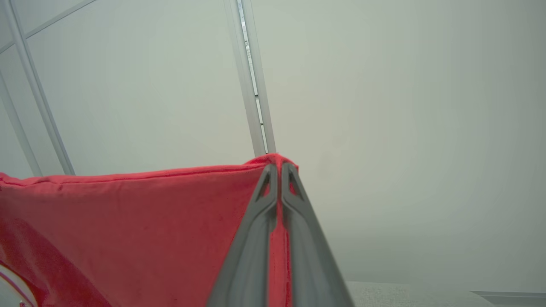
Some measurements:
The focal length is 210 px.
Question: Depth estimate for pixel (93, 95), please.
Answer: Roughly 830mm

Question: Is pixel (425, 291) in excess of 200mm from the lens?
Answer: Yes

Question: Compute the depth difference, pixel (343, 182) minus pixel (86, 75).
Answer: Roughly -121mm

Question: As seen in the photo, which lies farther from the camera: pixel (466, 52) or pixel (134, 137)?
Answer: Pixel (134, 137)

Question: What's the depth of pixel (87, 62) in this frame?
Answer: Roughly 795mm

